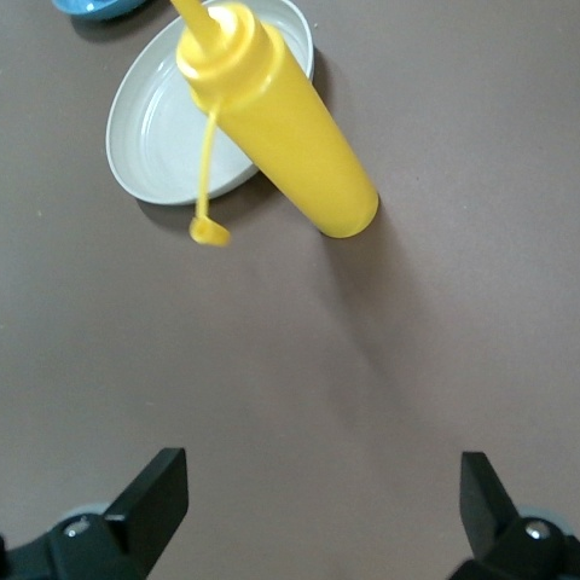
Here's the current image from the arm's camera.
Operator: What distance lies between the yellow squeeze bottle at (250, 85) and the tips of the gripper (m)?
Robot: 0.148 meters
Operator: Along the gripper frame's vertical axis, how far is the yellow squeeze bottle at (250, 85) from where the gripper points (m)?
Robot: 0.139 meters up
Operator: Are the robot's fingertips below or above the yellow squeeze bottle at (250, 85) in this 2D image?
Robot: below
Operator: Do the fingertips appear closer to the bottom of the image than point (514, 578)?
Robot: no
